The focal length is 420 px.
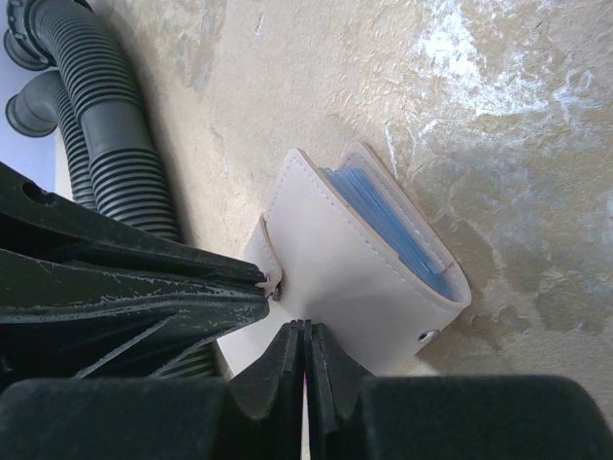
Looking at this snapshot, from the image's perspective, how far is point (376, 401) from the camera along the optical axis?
34 mm

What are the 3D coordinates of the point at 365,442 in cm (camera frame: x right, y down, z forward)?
(0.5, 1.6, 3.2)

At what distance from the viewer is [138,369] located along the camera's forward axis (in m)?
0.142

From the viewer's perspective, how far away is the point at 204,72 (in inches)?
9.60

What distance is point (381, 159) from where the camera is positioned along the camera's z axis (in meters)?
0.152

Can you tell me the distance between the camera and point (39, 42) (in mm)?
349

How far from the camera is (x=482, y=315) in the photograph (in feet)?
0.419

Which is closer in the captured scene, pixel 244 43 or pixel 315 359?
pixel 315 359

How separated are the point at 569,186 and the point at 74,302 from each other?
0.129m

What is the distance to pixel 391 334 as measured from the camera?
0.431 feet

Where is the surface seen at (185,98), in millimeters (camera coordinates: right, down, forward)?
(-76, -82, 266)

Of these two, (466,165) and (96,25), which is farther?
(96,25)

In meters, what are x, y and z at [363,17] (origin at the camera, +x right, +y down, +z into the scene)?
(0.021, -0.077, 0.153)

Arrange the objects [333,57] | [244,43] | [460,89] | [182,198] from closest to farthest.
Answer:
[460,89], [333,57], [244,43], [182,198]

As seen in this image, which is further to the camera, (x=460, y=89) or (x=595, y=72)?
(x=460, y=89)

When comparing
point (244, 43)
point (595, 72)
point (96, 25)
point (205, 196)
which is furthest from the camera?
point (96, 25)

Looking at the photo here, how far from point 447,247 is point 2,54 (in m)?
0.604

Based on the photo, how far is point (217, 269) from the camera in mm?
145

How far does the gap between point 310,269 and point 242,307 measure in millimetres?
27

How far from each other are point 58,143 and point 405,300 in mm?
578

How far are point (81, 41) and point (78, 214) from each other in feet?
0.800

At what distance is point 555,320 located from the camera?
112 mm

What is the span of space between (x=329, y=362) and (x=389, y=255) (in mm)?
38
